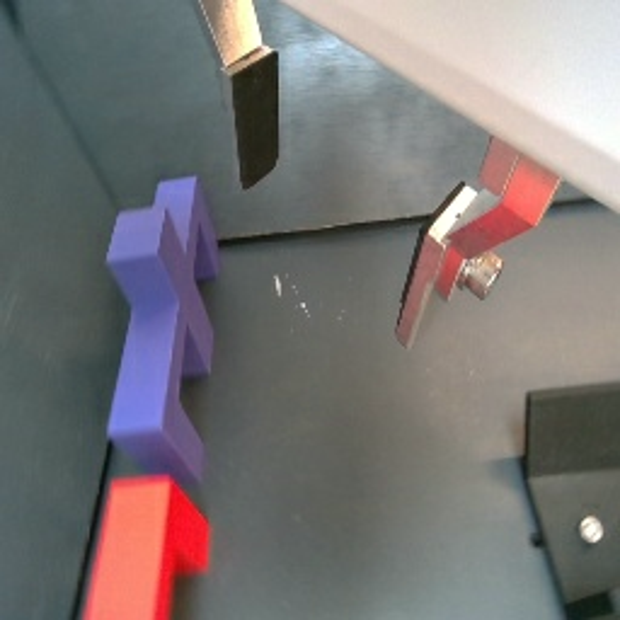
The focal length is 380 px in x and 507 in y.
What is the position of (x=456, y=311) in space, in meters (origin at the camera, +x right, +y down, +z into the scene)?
(0.120, -0.001, 0.296)

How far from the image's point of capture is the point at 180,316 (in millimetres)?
236

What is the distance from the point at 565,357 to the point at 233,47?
27.0cm

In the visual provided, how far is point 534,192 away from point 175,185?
0.846 feet

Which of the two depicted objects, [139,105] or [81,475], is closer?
[81,475]

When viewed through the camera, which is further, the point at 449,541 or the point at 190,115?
the point at 190,115

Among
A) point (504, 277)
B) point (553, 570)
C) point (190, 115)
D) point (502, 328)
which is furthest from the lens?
point (190, 115)

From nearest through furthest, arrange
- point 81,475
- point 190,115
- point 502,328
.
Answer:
point 81,475 → point 502,328 → point 190,115

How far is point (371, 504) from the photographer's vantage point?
0.237m

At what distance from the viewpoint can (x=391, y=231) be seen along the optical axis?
13.39 inches

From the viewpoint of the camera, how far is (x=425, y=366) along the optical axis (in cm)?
27.7

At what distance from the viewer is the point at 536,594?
8.20 inches

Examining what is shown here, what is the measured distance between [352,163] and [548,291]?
0.176 meters

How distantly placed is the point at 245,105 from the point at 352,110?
0.199 meters

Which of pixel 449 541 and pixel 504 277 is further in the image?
pixel 504 277

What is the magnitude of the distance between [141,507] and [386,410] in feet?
0.526

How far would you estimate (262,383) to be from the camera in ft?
0.926

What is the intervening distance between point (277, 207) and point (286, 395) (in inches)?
5.15

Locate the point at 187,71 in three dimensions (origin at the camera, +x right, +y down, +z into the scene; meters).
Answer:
(-0.100, -0.158, 0.328)

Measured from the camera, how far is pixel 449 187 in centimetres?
32.8

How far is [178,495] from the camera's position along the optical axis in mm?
193

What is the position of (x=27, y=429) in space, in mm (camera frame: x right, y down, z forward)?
(-169, 54, 230)

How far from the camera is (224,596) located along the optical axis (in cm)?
22.0
